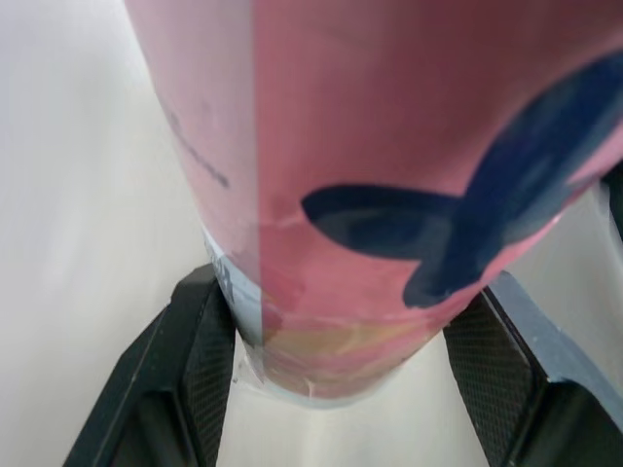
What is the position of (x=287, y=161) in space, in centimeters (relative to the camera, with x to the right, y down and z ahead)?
(-0.3, -0.9, 4.7)

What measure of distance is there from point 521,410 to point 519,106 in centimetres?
4.7

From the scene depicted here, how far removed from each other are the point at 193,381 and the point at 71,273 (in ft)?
0.344

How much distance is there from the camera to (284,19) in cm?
3.9

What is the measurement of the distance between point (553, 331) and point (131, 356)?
69 millimetres

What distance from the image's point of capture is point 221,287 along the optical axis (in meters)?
0.072

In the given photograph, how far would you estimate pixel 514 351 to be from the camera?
6.1 cm

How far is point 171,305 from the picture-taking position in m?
0.070

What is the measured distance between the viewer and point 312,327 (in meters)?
0.062

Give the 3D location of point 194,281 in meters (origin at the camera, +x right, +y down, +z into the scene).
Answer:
(-0.024, 0.009, 0.075)

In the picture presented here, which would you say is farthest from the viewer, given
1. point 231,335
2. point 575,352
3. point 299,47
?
point 231,335

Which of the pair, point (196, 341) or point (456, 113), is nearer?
point (456, 113)

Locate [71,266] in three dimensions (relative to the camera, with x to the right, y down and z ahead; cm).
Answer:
(-9.0, 1.2, 14.0)

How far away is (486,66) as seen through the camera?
0.128 feet

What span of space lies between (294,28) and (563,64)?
0.029 m

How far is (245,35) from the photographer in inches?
1.55

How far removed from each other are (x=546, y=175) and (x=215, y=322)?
0.060 meters

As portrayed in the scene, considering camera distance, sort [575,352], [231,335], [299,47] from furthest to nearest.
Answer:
[231,335], [575,352], [299,47]

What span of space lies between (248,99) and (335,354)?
0.151ft

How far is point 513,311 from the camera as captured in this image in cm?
6.6

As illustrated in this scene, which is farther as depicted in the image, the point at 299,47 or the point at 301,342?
the point at 301,342

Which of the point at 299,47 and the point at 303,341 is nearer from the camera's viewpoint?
the point at 299,47

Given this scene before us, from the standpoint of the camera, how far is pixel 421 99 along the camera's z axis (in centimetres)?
4.1
